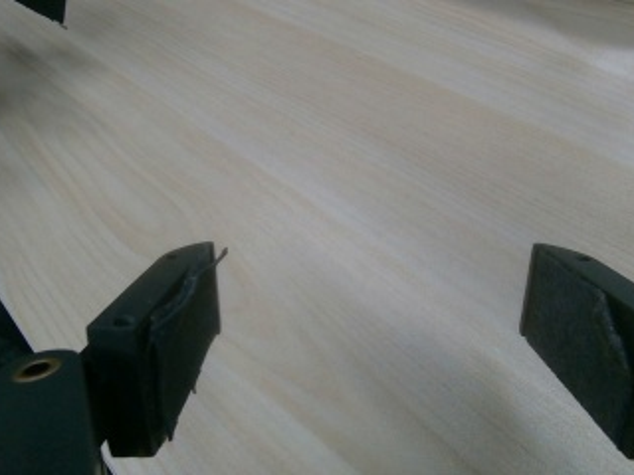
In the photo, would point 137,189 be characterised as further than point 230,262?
Yes

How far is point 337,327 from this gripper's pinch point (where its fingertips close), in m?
0.039

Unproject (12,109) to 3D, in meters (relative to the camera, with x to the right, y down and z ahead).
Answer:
(-0.171, -0.072, 0.246)

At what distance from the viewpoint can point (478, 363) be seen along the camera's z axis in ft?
0.419

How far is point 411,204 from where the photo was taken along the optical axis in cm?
16.1

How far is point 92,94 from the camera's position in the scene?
23.8 cm

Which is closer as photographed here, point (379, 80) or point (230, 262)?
point (230, 262)

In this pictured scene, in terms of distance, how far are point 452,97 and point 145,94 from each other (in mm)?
156

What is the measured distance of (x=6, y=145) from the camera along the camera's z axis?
230 mm

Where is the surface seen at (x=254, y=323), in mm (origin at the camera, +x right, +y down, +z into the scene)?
(-21, 30, 149)

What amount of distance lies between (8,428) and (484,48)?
21.6cm

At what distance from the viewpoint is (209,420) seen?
0.443ft

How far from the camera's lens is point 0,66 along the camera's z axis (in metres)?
0.273

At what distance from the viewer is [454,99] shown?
0.184m

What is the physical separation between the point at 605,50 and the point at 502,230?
0.105 m

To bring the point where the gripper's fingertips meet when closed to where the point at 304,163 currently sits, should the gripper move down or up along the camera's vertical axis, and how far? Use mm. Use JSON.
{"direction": "up", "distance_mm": 38}

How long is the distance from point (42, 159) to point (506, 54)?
22.9cm

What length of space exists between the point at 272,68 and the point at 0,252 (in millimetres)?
150

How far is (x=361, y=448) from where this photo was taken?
122 mm

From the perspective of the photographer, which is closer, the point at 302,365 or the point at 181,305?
the point at 181,305

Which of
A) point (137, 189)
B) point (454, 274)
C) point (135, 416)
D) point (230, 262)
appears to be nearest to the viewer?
point (135, 416)

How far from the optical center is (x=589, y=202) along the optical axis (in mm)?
147

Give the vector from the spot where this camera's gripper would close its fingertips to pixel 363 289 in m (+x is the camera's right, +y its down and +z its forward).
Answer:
(0.004, 0.011, 0.035)

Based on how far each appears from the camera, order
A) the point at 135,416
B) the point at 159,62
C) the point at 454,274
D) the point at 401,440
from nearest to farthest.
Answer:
the point at 135,416, the point at 401,440, the point at 454,274, the point at 159,62

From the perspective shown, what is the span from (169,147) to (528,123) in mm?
157

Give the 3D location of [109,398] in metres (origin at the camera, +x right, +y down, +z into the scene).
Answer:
(-0.032, 0.025, 0.067)

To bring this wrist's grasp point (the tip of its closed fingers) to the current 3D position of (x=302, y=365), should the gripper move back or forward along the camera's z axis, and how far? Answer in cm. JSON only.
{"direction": "forward", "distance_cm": 2.6}
